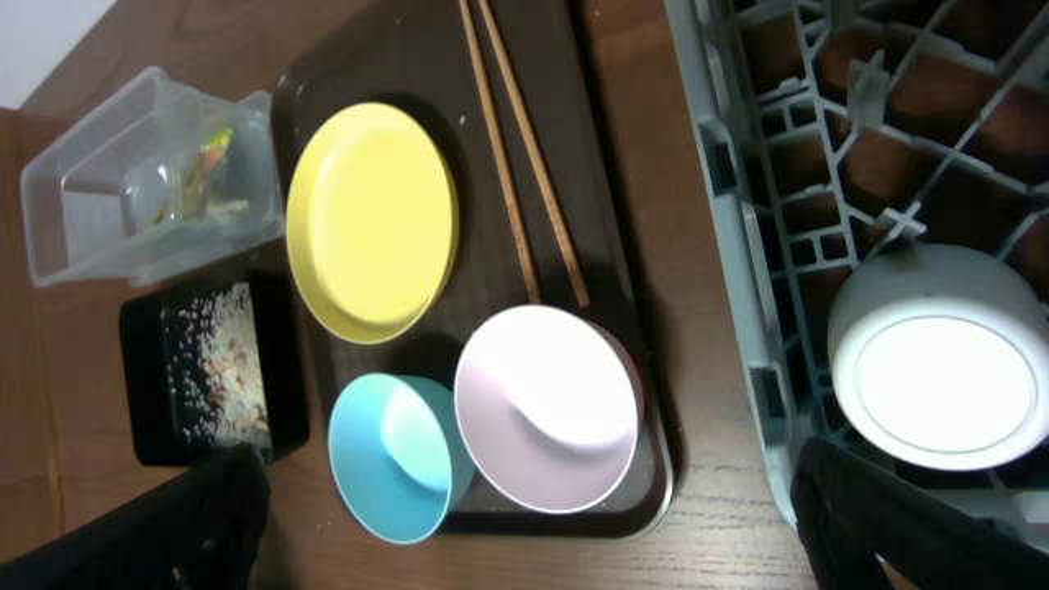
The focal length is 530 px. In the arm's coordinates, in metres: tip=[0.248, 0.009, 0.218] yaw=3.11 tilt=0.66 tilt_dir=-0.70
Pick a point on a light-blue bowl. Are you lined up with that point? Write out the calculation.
Light-blue bowl: at (402, 466)
Where the gripper would land if lowered vertically: (741, 345)
Error right in the image ≈ -0.251 m
Error up in the image ≈ -0.116 m
Image right, in the arm's axes = (cos(yaw), sin(yaw)) = (cos(3.11), sin(3.11)) = (-1.000, 0.032)
Image up, in the arm's axes = (-sin(yaw), cos(yaw)) = (-0.032, -1.000)
Move = error right × image right + error up × image up = -0.251 × (-1.000, 0.032) + (-0.116) × (-0.032, -1.000) = (0.255, 0.108) m
Target = tip + move = (0.248, 0.009) + (0.255, 0.108) = (0.503, 0.117) m
Distance to move = √(0.255² + 0.108²) = 0.277 m
Lined up (within 0.02 m)? 0.277 ≥ 0.02, so no
